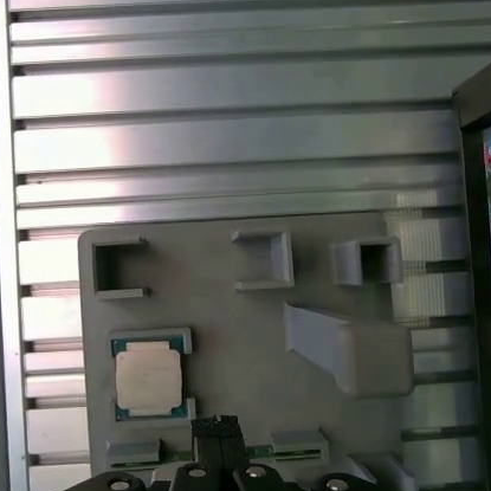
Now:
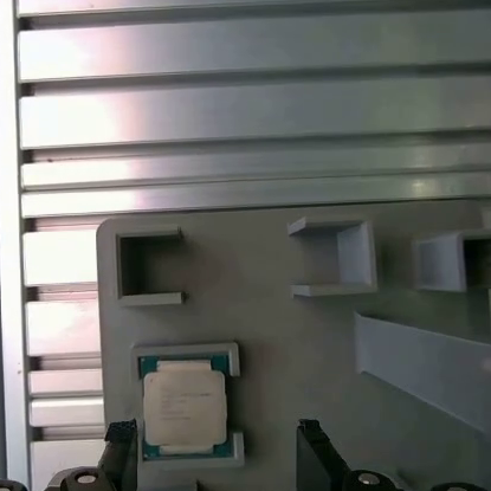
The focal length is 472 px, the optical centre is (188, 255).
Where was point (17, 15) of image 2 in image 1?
[11, 64]
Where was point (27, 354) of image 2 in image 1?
[23, 339]
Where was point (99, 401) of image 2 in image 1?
[81, 376]
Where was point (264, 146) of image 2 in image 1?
[213, 169]
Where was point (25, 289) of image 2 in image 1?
[20, 287]
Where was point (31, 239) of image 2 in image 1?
[24, 247]
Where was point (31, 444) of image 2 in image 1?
[26, 412]
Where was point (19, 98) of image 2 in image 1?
[14, 132]
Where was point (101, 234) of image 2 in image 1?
[81, 243]
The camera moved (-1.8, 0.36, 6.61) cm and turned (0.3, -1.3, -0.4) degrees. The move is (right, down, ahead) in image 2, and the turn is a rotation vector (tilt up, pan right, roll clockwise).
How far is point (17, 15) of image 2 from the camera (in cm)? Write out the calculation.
In image 1: (11, 64)
Lens distortion: small
Without the rotation = (11, 64) rotated by (-0.3, 1.3, 0.4) degrees = (25, 67)
Shift in y = 67 - 15 = 52 px
Pixels from centre = 67 - 255 = -188 px
Depth = (focal length · move down - pixels from centre · move ahead) / shift = (472 · 0.36 - (-188) · 6.61) / 52 = (169.92 - (-1242.68)) / 52 = 1412.6 / 52 = 27.2 cm
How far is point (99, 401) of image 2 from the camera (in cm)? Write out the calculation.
In image 1: (81, 376)
Lens distortion: small
Without the rotation = (81, 376) rotated by (-0.3, 1.3, 0.4) degrees = (91, 377)
Shift in y = 377 - 401 = -24 px
Pixels from centre = 377 - 255 = 122 px
Depth = (focal length · move down - pixels from centre · move ahead) / shift = (472 · 0.36 - 122 · 6.61) / (-24) = (169.92 - 806.42) / (-24) = -636.5 / (-24) = 26.5 cm
